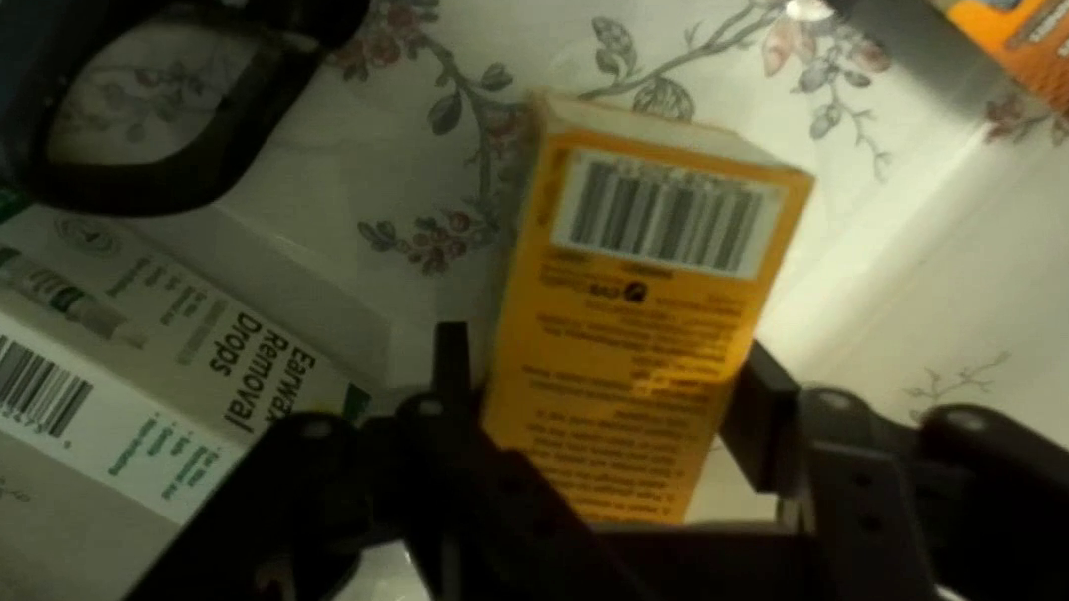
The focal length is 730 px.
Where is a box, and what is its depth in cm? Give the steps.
Location: (644, 327)
Endpoints: (504, 293), (750, 346)
Apparent size = √((750 - 504)² + (346 - 293)²) = 252 px
Physical size ≈ 4.8 cm
Distance = focal length · physical size / apparent size = 730 · 4.8 / 252 = 13.9 cm
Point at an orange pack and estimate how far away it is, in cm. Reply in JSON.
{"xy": [1026, 29], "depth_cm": 13.7}
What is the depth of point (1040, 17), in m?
0.136
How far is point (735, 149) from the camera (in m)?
0.136
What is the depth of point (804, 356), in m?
0.191
